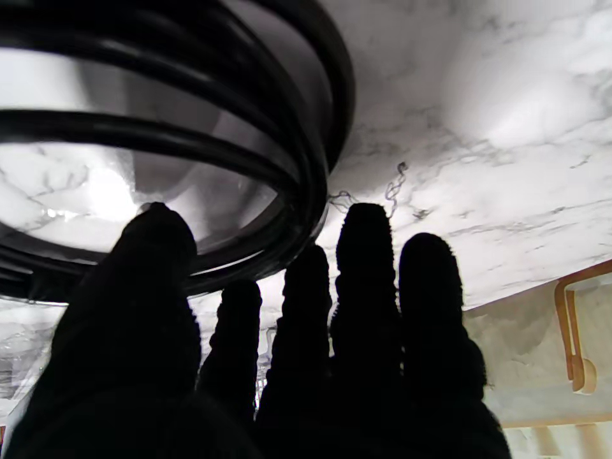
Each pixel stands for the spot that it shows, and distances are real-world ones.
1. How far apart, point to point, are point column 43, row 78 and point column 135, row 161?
About 2.8 cm apart.
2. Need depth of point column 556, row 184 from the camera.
It's roughly 16.2 cm from the lens.
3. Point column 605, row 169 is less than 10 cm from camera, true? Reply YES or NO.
NO
